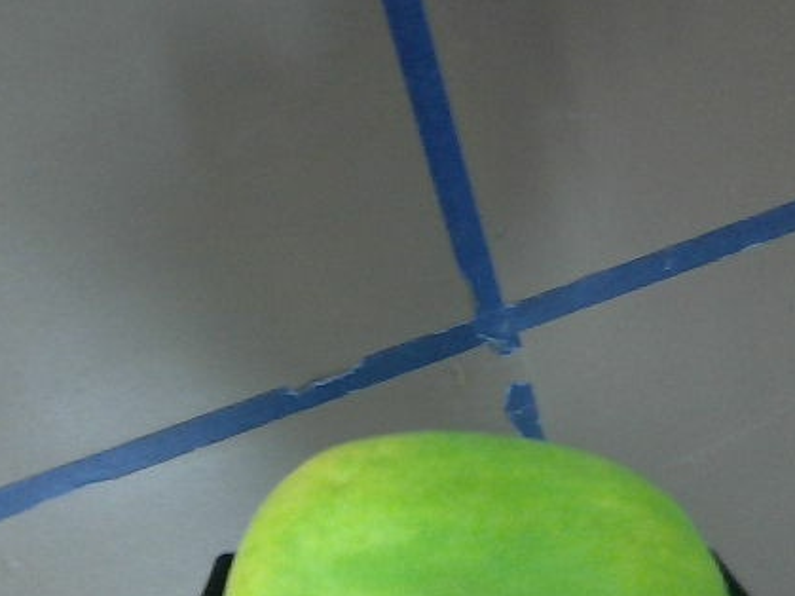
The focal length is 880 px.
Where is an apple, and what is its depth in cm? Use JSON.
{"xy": [424, 576], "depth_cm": 12.6}
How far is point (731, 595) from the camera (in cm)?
13.5
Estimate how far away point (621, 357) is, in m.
0.277
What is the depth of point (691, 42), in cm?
24.5
